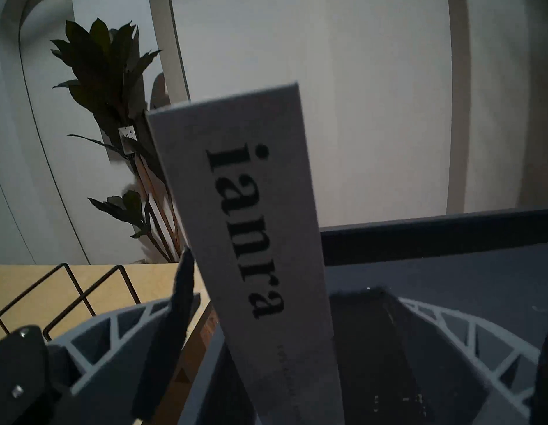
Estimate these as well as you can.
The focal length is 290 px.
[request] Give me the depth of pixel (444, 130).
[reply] 115.4 cm
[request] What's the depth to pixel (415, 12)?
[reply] 99.9 cm
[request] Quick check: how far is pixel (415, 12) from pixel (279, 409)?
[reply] 137.3 cm
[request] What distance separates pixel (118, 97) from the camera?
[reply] 124.8 cm
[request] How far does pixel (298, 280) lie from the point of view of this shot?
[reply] 10.3 cm
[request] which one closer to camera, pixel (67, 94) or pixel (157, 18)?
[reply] pixel (157, 18)
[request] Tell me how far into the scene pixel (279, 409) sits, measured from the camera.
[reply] 13.5 cm
